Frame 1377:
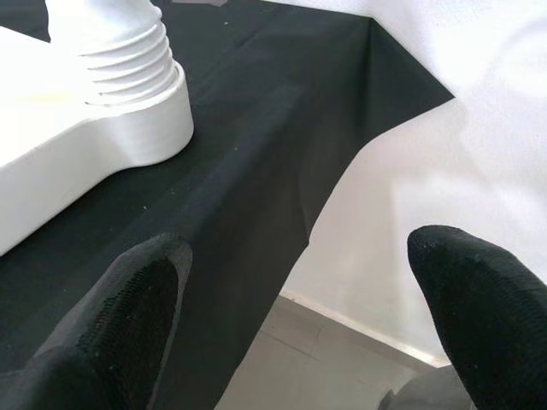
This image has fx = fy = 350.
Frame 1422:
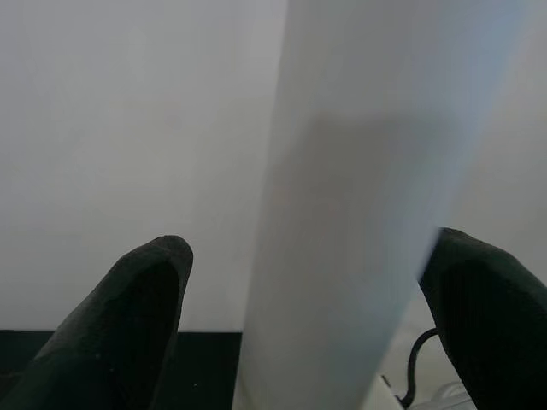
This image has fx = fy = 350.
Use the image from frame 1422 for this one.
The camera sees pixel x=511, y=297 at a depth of 68 mm.
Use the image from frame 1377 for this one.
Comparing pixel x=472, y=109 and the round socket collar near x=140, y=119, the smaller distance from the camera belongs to the round socket collar near x=140, y=119.
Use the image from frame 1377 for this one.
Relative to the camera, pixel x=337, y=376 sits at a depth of 802 mm.
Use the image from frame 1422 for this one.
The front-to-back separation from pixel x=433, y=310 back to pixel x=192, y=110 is 220 mm.
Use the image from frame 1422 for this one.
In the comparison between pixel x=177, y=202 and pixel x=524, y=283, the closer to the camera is pixel x=524, y=283.
